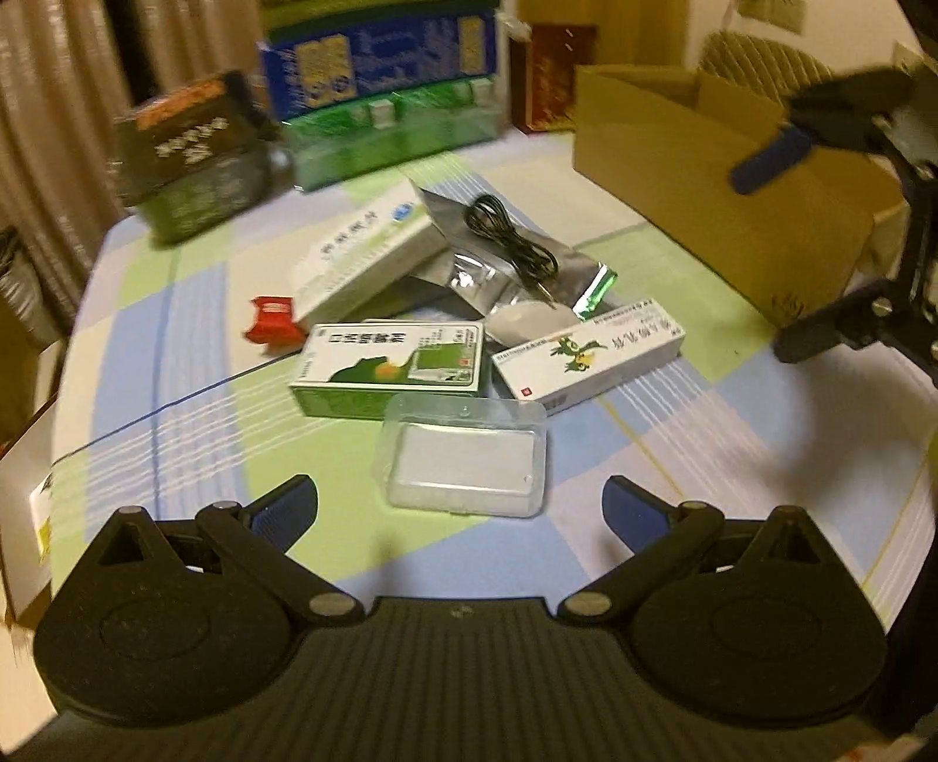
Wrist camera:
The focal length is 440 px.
The red sachet and the cardboard box at (561,368): which is further from the camera?
[a] the red sachet
[b] the cardboard box
[a] the red sachet

How wide does the cardboard box at (561,368) measure?
[a] 162 millimeters
[b] 44 millimeters
[c] 84 millimeters
[b] 44 millimeters

